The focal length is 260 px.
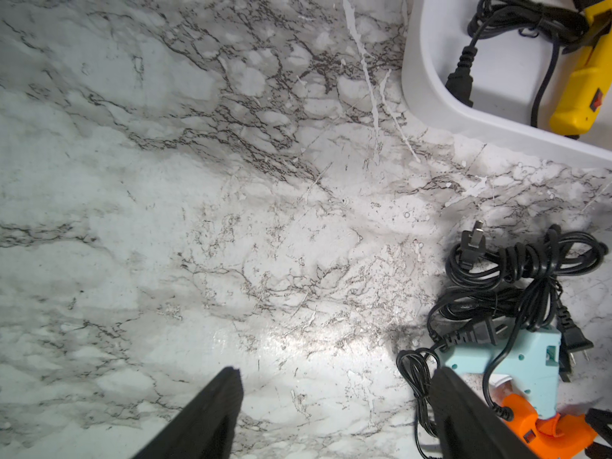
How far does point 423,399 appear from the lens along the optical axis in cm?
22.4

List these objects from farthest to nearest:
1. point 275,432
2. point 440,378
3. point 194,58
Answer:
point 275,432 → point 194,58 → point 440,378

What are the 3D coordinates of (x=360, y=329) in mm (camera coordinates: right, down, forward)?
(52, 88, 236)

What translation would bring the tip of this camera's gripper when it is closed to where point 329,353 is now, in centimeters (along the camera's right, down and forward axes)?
(1.2, 5.6, 14.3)

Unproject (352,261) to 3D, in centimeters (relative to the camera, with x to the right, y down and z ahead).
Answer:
(4.3, 2.8, 23.0)

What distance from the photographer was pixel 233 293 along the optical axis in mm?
229

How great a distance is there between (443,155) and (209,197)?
0.21 metres

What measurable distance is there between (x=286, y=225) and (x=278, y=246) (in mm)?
19

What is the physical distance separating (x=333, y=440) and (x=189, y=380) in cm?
14.6

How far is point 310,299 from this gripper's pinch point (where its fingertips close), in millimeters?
138

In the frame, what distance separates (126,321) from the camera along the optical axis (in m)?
0.23

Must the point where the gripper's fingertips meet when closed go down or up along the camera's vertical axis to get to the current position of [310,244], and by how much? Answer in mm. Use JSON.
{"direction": "up", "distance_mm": 39}

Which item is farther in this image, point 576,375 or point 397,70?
point 576,375

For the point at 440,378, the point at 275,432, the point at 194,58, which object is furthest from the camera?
the point at 275,432

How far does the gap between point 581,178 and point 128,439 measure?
482 mm

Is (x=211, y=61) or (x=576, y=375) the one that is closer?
(x=211, y=61)

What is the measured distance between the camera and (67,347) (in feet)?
0.76

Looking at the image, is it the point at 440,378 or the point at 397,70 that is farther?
the point at 397,70

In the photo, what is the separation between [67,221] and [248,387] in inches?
7.65

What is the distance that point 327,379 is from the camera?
0.24 m

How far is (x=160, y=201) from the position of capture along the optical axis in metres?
0.22

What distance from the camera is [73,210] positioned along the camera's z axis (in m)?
0.22

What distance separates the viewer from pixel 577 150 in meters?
0.16

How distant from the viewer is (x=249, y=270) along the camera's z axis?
0.747 feet

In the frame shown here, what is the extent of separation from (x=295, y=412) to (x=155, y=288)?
163 millimetres

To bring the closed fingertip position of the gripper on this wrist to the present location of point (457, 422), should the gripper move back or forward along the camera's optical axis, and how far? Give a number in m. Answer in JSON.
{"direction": "back", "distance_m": 0.023}

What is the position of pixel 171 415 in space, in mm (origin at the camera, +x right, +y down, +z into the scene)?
(-118, 155, 238)
